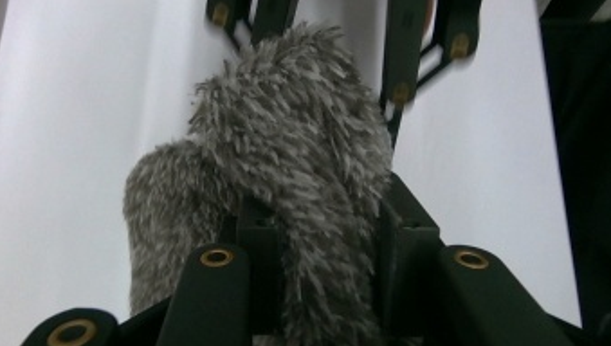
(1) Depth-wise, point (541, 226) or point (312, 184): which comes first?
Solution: Weighing point (541, 226) against point (312, 184) for camera distance, the nearer is point (312, 184).
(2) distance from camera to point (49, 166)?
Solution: Point (49, 166) appears at a camera distance of 19.1cm.
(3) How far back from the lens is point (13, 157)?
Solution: In camera coordinates, point (13, 157) has a depth of 19.2cm.
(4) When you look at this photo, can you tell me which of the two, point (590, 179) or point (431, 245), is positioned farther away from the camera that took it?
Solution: Of point (590, 179) and point (431, 245), the one sitting further away is point (590, 179).
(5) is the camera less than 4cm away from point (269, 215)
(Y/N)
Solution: N
